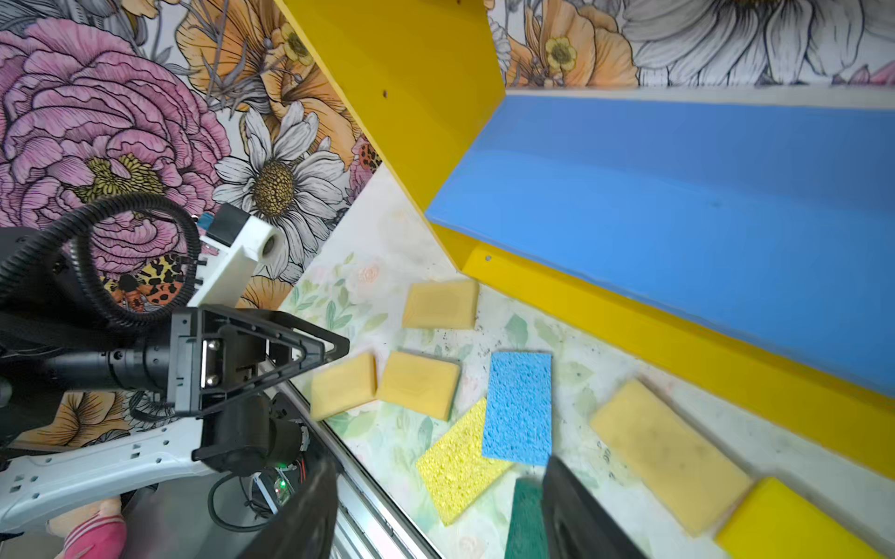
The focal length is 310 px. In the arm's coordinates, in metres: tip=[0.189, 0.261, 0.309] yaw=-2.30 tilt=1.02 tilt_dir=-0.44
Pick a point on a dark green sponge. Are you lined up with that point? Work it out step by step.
Dark green sponge: pixel (526, 540)
Spot straight below the gripper: (554, 474)
Offset right in the image ≈ -0.033 m
Offset up in the image ≈ -0.054 m
Image right, in the arm's axes = (cos(yaw), sin(yaw)) = (cos(-2.30), sin(-2.30)) = (-0.666, -0.746)
Image up, in the arm's axes = (-sin(yaw), cos(yaw)) = (0.746, -0.666)
Move = offset right · image right + offset up · image up = -0.033 · (-0.666, -0.746) + (-0.054) · (0.746, -0.666) = (-0.018, 0.061) m
Goal = tip + move = (0.189, 0.261) + (-0.018, 0.061) = (0.171, 0.322) m
Distance to move = √((-0.018)² + 0.061²) = 0.064 m
Lined up (within 0.02 m)? 0.064 ≥ 0.02, so no
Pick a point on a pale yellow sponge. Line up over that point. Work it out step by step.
Pale yellow sponge: pixel (458, 474)
Spot straight below the gripper: (554, 474)
Offset right in the image ≈ -0.108 m
Offset up in the image ≈ 0.002 m
Image right, in the arm's axes = (cos(yaw), sin(yaw)) = (cos(-2.30), sin(-2.30)) = (-0.666, -0.746)
Image up, in the arm's axes = (-sin(yaw), cos(yaw)) = (0.746, -0.666)
Move = offset right · image right + offset up · image up = -0.108 · (-0.666, -0.746) + 0.002 · (0.746, -0.666) = (0.073, 0.079) m
Goal = tip + move = (0.189, 0.261) + (0.073, 0.079) = (0.262, 0.340) m
Distance to move = √(0.073² + 0.079²) = 0.108 m
Lined up before the move (within 0.02 m)? 0.108 ≥ 0.02, so no
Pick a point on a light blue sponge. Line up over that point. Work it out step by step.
Light blue sponge: pixel (520, 406)
Spot straight below the gripper: (554, 474)
Offset right in the image ≈ -0.025 m
Offset up in the image ≈ 0.067 m
Image right, in the arm's axes = (cos(yaw), sin(yaw)) = (cos(-2.30), sin(-2.30)) = (-0.666, -0.746)
Image up, in the arm's axes = (-sin(yaw), cos(yaw)) = (0.746, -0.666)
Move = offset right · image right + offset up · image up = -0.025 · (-0.666, -0.746) + 0.067 · (0.746, -0.666) = (0.067, -0.026) m
Goal = tip + move = (0.189, 0.261) + (0.067, -0.026) = (0.256, 0.235) m
Distance to move = √(0.067² + (-0.026)²) = 0.072 m
Lined up before the move (within 0.02 m)? 0.072 ≥ 0.02, so no
